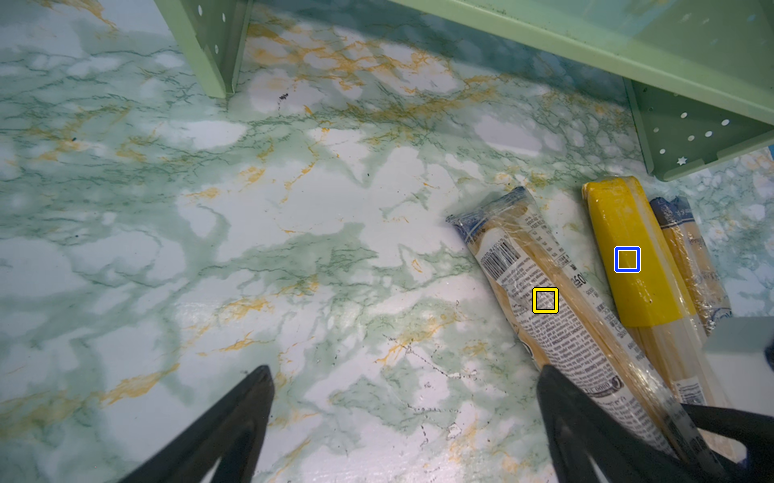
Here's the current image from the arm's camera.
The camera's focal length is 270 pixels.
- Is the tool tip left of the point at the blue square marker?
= yes
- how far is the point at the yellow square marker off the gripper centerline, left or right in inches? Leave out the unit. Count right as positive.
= 4.1
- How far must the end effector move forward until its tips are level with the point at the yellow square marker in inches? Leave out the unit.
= 3.5
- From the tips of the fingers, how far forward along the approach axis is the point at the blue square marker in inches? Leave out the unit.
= 6.3
